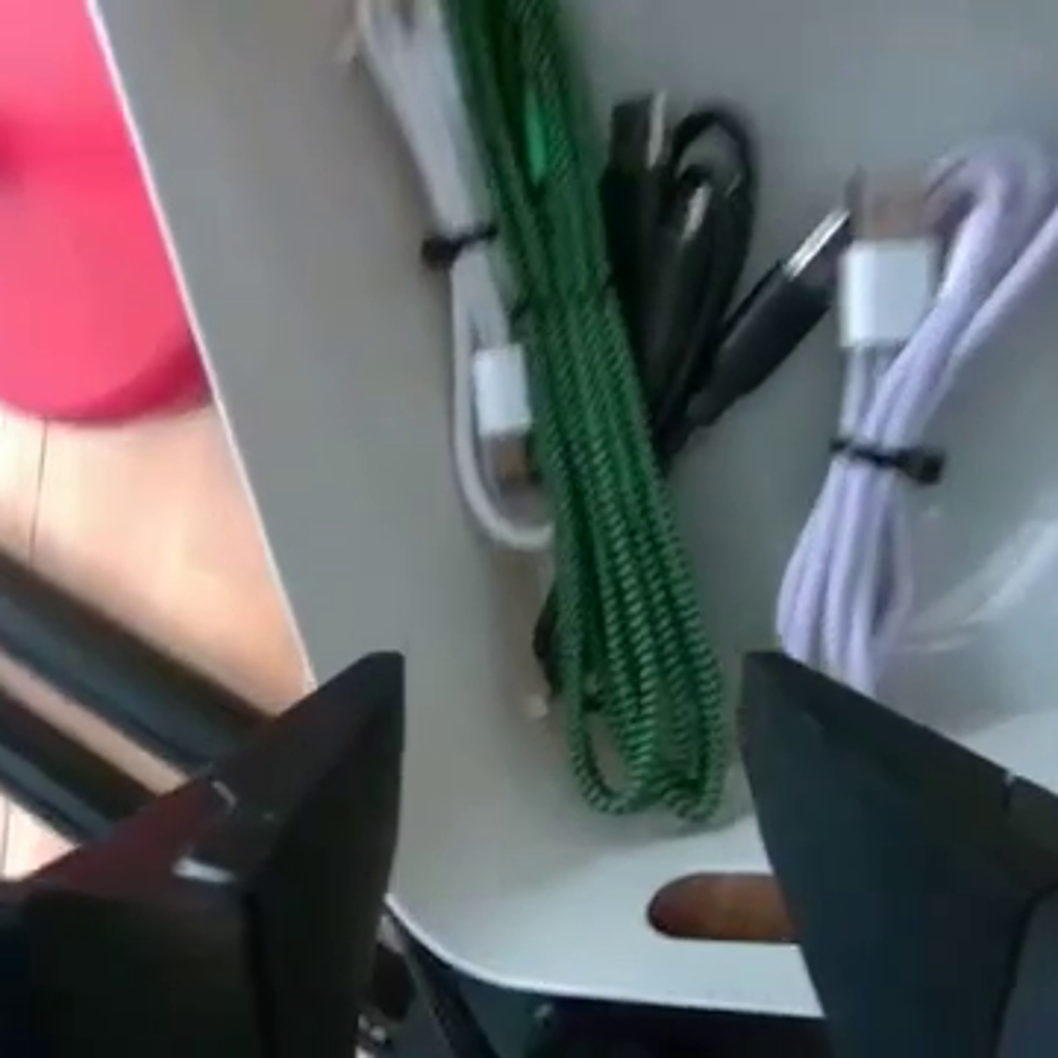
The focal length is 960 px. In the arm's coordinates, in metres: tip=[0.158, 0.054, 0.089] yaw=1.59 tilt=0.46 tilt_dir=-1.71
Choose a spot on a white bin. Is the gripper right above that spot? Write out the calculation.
White bin: at (1033, 589)
Going straight down, the gripper lands at: (769, 510)
Offset right in the picture ≈ 0.050 m
Offset up in the picture ≈ -0.010 m
Picture right, in the arm's axes = (cos(yaw), sin(yaw)) = (cos(1.59), sin(1.59)) = (-0.019, 1.000)
Picture up, in the arm's axes = (-sin(yaw), cos(yaw)) = (-1.000, -0.019)
Move = offset right * picture right + offset up * picture up = 0.050 * (-0.019, 1.000) + (-0.010) * (-1.000, -0.019) = (0.009, 0.050) m
Target = tip + move = (0.158, 0.054) + (0.009, 0.050) = (0.167, 0.104) m
Distance to move = sqrt(0.009^2 + 0.050^2) = 0.051 m
Lined up (within 0.02 m)? 0.051 >= 0.02, so no
